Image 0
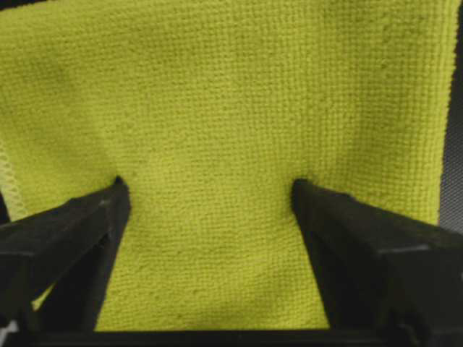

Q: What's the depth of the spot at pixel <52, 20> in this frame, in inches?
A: 5.7 inches
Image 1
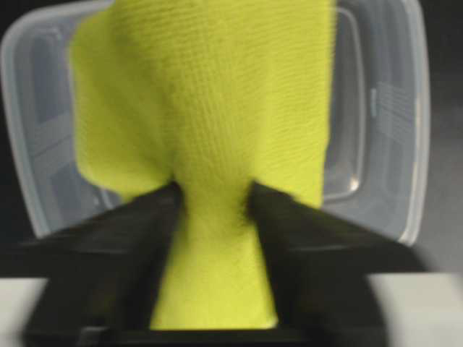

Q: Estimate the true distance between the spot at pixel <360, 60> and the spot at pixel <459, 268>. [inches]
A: 6.0 inches
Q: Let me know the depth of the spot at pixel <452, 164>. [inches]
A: 11.2 inches
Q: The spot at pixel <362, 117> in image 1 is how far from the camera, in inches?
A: 11.0 inches
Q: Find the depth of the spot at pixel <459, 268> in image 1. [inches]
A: 11.8 inches
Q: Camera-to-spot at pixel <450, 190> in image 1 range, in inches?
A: 11.4 inches
